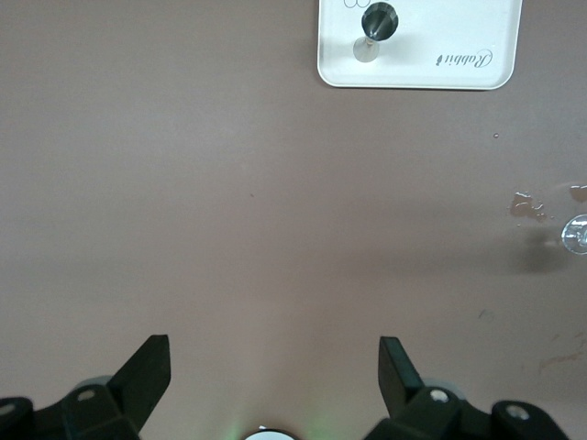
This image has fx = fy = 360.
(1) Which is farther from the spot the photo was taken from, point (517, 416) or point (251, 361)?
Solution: Point (251, 361).
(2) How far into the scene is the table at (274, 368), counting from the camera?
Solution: 67.0 centimeters.
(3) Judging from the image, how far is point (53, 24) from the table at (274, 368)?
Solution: 70.1 centimeters.
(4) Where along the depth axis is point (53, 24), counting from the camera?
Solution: 57.5 centimeters.
